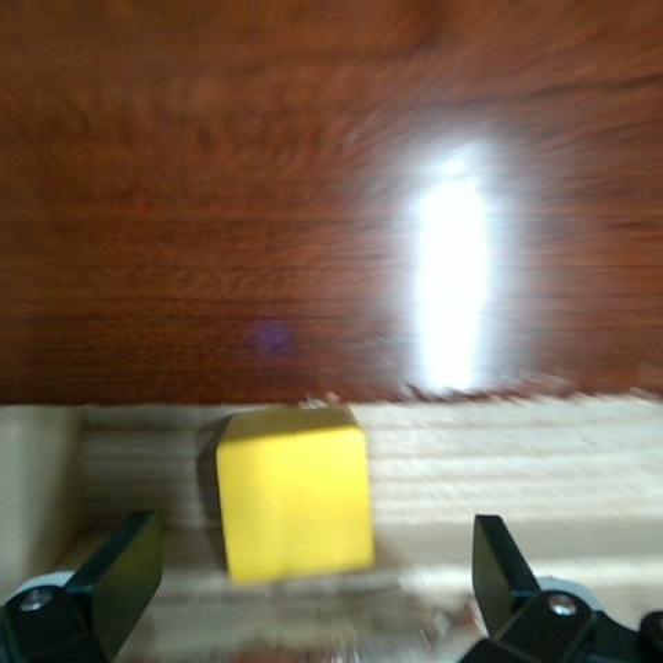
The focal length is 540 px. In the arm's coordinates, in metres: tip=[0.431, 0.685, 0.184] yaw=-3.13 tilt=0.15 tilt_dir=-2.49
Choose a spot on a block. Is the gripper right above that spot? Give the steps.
Block: at (294, 492)
Where the gripper would land: (317, 503)
Gap right in the picture ≈ -0.008 m
Gap up in the picture ≈ 0.005 m
Picture right, in the arm's axes = (cos(yaw), sin(yaw)) = (cos(-3.13), sin(-3.13)) = (-1.000, -0.012)
Picture up, in the arm's axes = (-sin(yaw), cos(yaw)) = (0.012, -1.000)
Move = gap right × picture right + gap up × picture up = -0.008 × (-1.000, -0.012) + 0.005 × (0.012, -1.000) = (0.008, -0.005) m
Goal = tip + move = (0.431, 0.685) + (0.008, -0.005) = (0.439, 0.680) m
Distance to move = √(0.008² + (-0.005)²) = 0.009 m
Lined up (within 0.02 m)? 0.009 < 0.02, so yes
